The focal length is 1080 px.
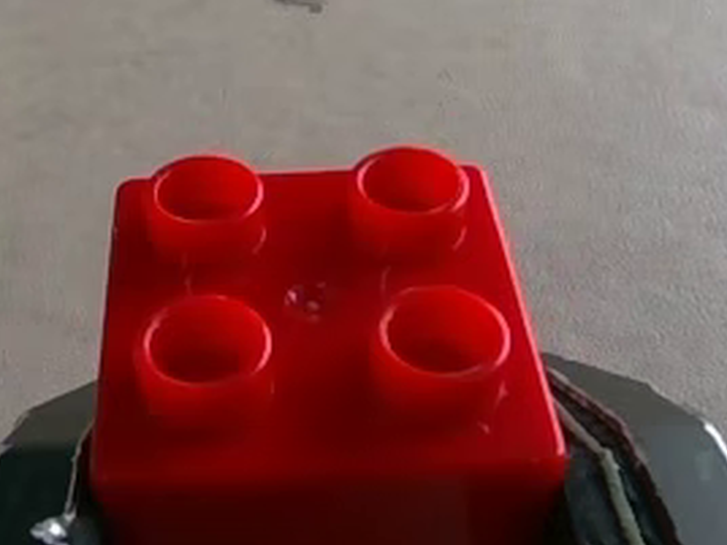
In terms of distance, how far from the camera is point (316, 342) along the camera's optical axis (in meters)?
0.076

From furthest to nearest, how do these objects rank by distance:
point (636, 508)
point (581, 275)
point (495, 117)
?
point (495, 117) > point (581, 275) > point (636, 508)

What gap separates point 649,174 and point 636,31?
34 millimetres

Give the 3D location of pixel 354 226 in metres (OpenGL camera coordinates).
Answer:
(-0.001, 0.004, -0.083)

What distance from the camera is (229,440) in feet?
0.228

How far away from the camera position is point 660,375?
4.82 inches

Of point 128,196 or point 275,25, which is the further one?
point 275,25

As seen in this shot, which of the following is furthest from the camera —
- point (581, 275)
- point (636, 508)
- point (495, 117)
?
point (495, 117)

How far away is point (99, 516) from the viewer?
0.227 ft

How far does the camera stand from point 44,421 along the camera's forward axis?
3.06 inches

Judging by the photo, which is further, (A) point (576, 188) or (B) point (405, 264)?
(A) point (576, 188)

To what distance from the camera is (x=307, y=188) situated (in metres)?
0.088

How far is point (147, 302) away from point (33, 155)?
0.081 m

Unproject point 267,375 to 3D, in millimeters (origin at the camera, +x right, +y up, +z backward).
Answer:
(-7, -7, -71)

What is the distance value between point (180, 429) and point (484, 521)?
0.021m

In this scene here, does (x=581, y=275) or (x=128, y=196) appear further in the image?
(x=581, y=275)

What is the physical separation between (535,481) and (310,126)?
0.092 meters

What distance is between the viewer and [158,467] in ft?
0.223

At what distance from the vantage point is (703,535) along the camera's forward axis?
6.6 centimetres

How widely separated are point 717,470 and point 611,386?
0.013 m

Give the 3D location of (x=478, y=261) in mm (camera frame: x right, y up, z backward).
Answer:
(8, 1, -82)

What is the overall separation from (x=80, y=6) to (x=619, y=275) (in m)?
0.101

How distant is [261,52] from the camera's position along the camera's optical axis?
0.548 ft
